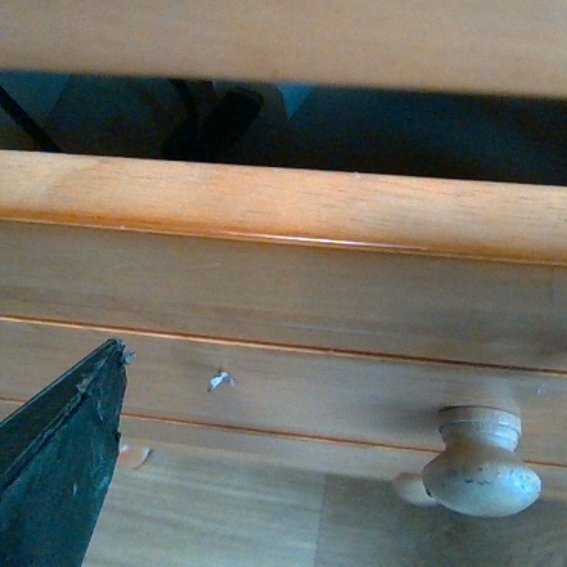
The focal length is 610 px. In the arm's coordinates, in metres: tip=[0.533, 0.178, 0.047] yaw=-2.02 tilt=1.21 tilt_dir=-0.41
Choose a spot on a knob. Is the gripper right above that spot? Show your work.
Knob: pixel (480, 460)
Going straight down, the gripper lands at: (359, 353)
Gap right in the picture ~ 0.022 m
Gap up in the picture ~ -0.009 m
Picture right, in the arm's axes = (cos(yaw), sin(yaw)) = (cos(-2.02), sin(-2.02)) = (-0.434, -0.901)
Picture up, in the arm's axes = (-sin(yaw), cos(yaw)) = (0.901, -0.434)
Move = gap right * picture right + gap up * picture up = 0.022 * (-0.434, -0.901) + (-0.009) * (0.901, -0.434) = (-0.018, -0.016) m
Goal = tip + move = (0.533, 0.178) + (-0.018, -0.016) = (0.515, 0.162) m
Length of the move = sqrt((-0.018)**2 + (-0.016)**2) = 0.024 m
Lined up (within 0.02 m)? 0.024 >= 0.02, so no
